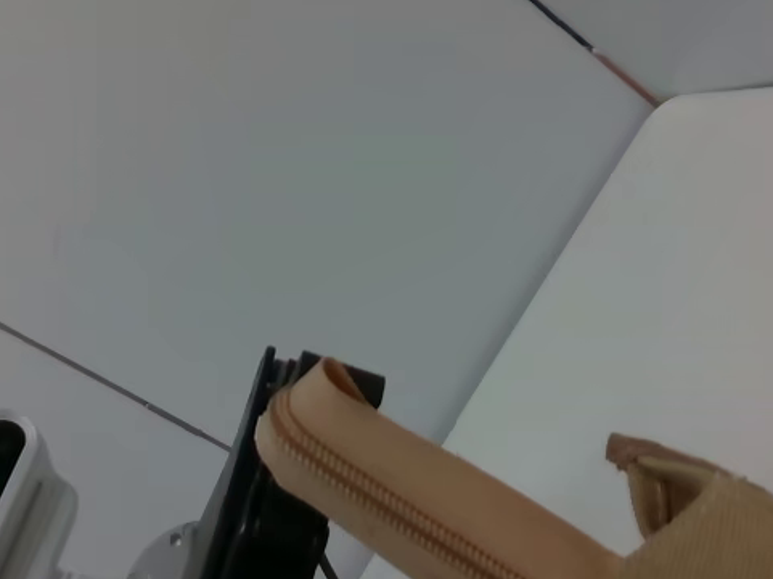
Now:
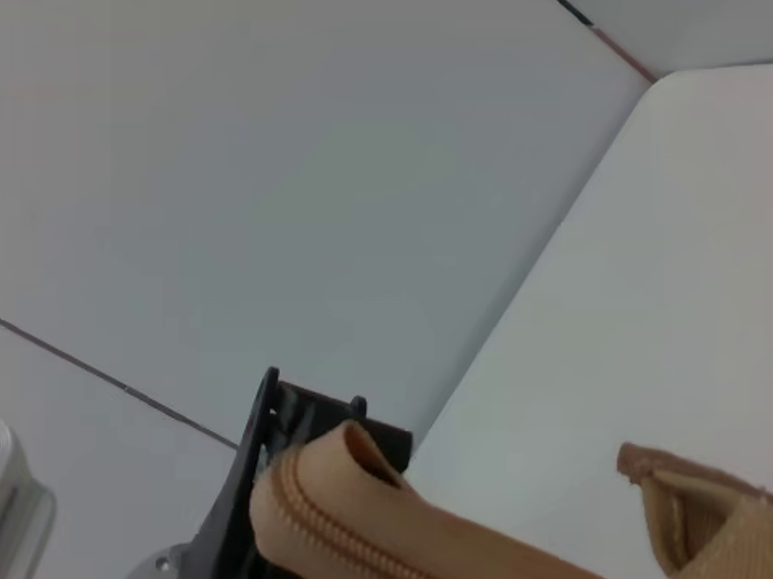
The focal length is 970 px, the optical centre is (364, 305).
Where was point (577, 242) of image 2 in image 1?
[581, 260]
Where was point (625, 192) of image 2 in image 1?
[627, 211]
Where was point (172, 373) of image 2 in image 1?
[188, 388]
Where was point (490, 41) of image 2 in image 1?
[496, 66]
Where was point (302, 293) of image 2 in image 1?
[314, 310]
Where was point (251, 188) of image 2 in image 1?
[264, 209]
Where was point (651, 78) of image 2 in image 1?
[654, 102]
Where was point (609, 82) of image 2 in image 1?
[612, 105]
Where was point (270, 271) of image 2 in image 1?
[283, 288]
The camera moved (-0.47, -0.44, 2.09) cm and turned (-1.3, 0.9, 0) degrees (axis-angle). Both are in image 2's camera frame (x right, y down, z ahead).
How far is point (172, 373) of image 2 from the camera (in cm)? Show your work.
Same point in image 1: (188, 388)
Lens distortion: small
Corrected for the turn = (188, 388) rotated by (1.3, -0.9, 0) degrees = (173, 366)
Shift in y = 366 - 373 = -7 px, too small to triangulate
Depth by eye ≈ 67.8 cm
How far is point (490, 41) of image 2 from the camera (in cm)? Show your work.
Same point in image 1: (496, 66)
Lens distortion: small
Corrected for the turn = (496, 66) rotated by (1.3, -0.9, 0) degrees = (481, 43)
Shift in x = 481 - 490 = -9 px, too small to triangulate
Depth by eye ≈ 70.5 cm
